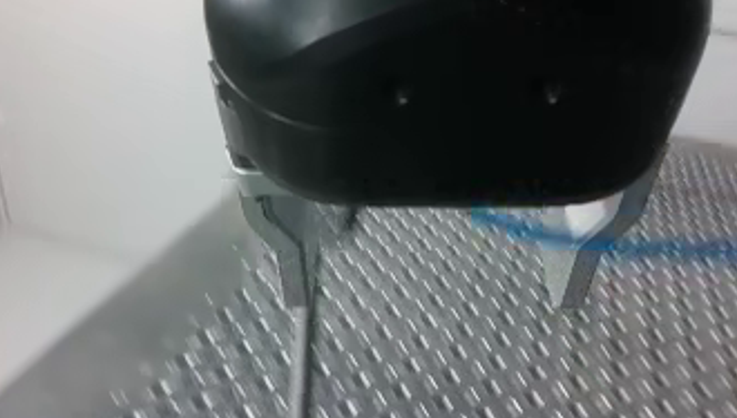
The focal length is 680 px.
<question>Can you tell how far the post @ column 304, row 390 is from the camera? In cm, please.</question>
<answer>It's about 25.5 centimeters away.</answer>
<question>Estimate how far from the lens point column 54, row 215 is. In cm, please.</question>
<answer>164.9 centimeters.</answer>
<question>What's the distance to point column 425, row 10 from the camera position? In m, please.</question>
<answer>0.076 meters or so.</answer>
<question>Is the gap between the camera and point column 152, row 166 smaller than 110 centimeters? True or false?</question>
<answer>false</answer>
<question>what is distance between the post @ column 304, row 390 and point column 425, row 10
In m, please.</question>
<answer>~0.203 meters</answer>
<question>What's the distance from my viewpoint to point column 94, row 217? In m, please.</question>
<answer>Its depth is about 1.611 meters.</answer>
